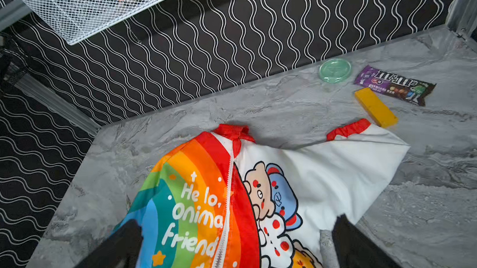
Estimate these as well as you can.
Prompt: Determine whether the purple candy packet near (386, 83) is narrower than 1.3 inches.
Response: No.

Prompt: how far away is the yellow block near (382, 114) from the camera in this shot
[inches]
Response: Around 15.0 inches.

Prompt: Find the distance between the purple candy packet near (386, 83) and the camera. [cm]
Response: Its depth is about 41.1 centimeters.

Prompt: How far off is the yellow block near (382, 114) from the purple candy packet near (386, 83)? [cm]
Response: Estimated: 7.6 centimeters.

